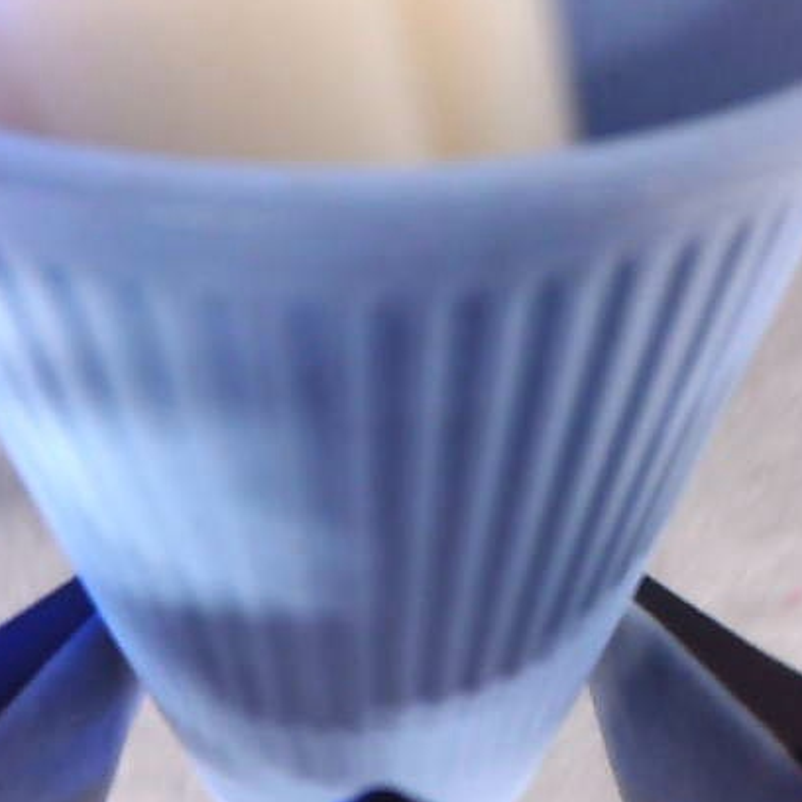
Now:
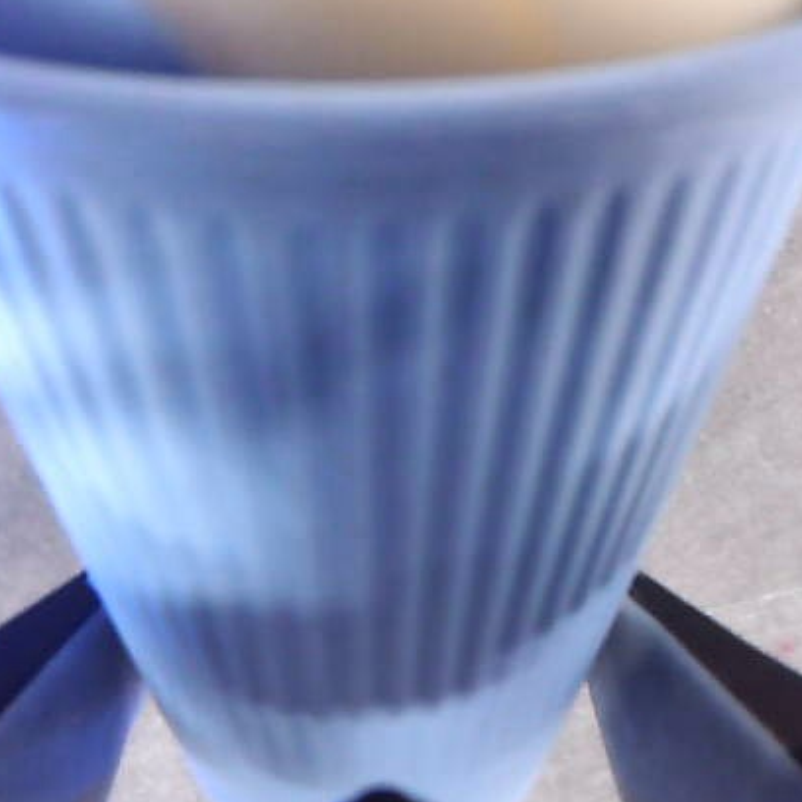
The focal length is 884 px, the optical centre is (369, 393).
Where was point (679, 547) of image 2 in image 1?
[716, 483]
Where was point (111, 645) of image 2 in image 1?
on the gripper
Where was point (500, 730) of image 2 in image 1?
on the gripper
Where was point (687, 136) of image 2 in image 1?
moved
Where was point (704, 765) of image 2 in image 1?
on the gripper
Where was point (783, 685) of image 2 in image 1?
on the gripper
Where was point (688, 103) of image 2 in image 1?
moved
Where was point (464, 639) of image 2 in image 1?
on the gripper
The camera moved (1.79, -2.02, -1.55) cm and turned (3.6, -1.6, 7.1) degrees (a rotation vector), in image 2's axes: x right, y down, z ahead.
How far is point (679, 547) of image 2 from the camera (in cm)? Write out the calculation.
Same point in image 1: (716, 483)
Lens distortion: small
Corrected for the turn = (716, 483) rotated by (-3.6, 1.6, -7.1) degrees = (759, 495)
Parallax in x = 759 - 679 = 80 px
Pixels from centre = 759 - 369 = 390 px
Depth = (focal length · move right - pixels from centre · move ahead) / parallax = (884 · 1.79 - 390 · (-1.55)) / 80 = (1582.36 - (-604.5)) / 80 = 2186.86 / 80 = 27.3 cm
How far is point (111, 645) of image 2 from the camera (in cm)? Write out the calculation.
Same point in image 1: it moves with the camera, so can't triangulate
Depth by eye ≈ 10.0 cm
